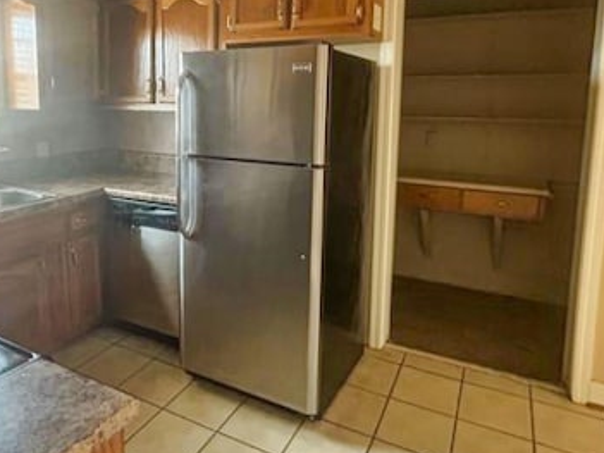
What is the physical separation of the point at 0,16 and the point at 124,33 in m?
0.69

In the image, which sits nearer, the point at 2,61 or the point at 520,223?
the point at 2,61

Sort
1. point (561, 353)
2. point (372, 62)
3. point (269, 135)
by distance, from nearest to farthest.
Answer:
point (269, 135) → point (372, 62) → point (561, 353)

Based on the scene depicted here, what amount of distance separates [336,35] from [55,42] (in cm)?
166

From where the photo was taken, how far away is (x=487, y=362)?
9.07ft

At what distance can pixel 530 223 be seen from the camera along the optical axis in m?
3.43

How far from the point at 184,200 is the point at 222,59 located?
2.24ft

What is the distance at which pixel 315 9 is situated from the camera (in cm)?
215

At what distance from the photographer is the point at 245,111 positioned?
1954 millimetres

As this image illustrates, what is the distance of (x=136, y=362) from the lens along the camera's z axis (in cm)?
253

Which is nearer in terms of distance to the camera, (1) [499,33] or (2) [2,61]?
(2) [2,61]

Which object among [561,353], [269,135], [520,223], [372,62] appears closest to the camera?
[269,135]

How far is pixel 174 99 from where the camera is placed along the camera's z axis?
2.64m

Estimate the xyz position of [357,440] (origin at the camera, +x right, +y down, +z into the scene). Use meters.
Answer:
(0.21, 0.86, 2.14)

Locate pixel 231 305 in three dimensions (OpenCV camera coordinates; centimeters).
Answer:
(-34, 35, 224)

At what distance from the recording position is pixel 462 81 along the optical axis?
11.2 ft

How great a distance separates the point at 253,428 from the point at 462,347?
1.35m

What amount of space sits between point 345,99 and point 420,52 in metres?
1.78

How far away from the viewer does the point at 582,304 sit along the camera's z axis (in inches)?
94.1

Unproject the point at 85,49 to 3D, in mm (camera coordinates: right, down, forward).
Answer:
(-1374, -1122, 2691)

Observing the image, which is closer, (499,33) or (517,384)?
(517,384)

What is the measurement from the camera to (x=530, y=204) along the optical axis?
3.07 meters

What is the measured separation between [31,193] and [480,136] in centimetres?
295
